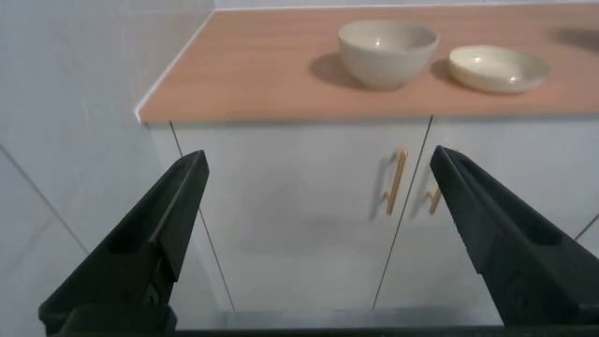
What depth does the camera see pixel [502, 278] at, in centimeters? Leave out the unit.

8.4

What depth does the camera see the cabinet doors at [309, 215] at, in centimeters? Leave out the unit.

60.0

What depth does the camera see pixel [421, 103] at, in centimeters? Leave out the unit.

43.4

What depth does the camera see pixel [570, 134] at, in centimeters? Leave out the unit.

47.7

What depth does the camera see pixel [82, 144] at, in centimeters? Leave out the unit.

32.6

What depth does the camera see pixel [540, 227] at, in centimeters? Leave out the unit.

8.2

